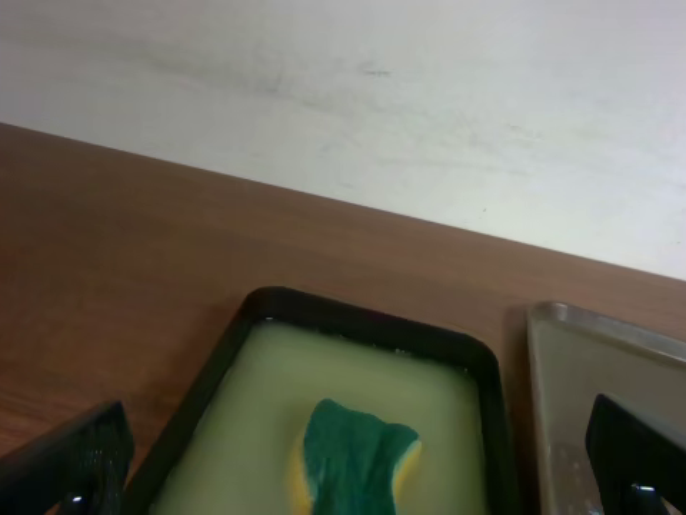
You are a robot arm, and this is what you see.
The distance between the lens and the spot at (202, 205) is 56.0 cm.
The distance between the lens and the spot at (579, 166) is 57.7 cm.
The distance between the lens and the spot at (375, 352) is 36.6 cm.
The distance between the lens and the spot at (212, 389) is 30.5 cm.
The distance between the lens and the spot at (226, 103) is 60.7 cm.
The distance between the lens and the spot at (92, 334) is 34.5 cm.
